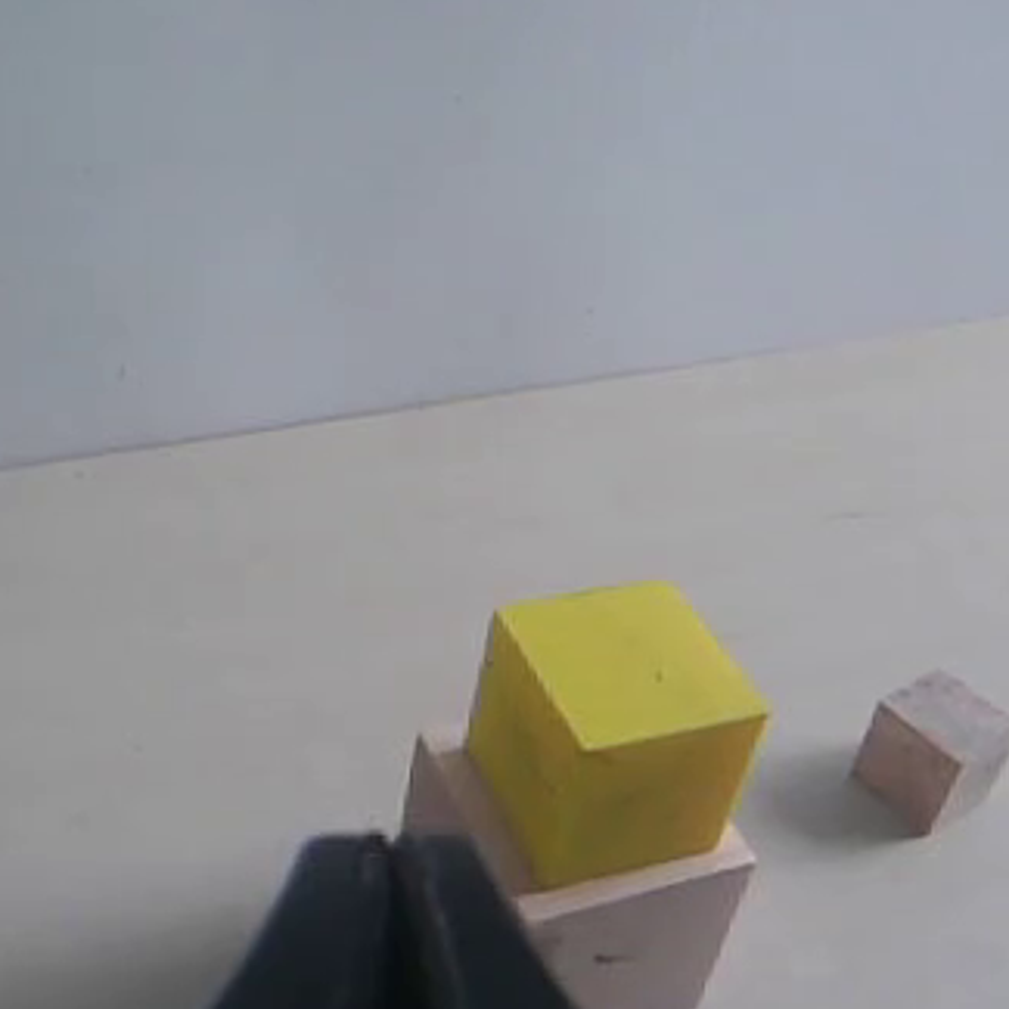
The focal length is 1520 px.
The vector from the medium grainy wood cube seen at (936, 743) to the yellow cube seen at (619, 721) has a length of 20.9 cm.
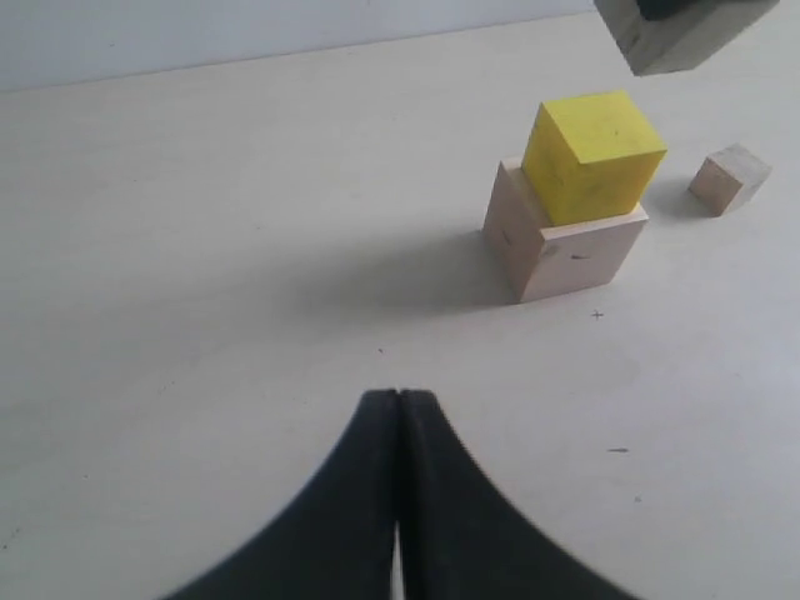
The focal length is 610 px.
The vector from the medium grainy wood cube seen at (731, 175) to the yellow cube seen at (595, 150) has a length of 20.9 cm.
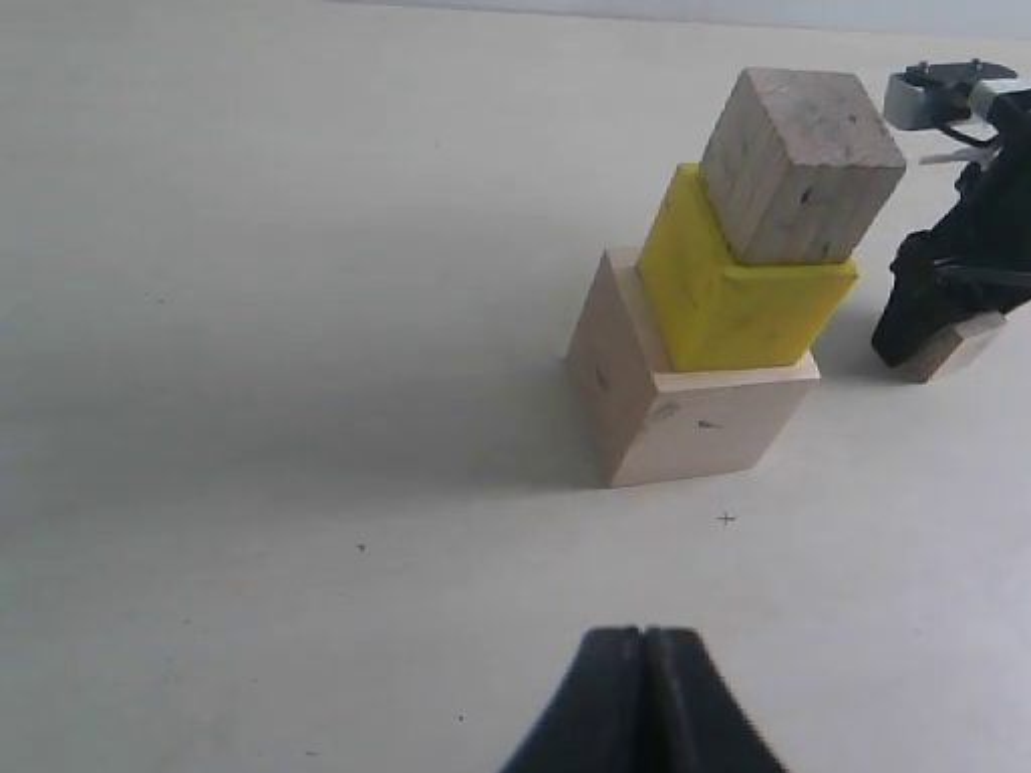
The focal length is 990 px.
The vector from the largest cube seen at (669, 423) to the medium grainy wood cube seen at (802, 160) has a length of 13.4 cm.
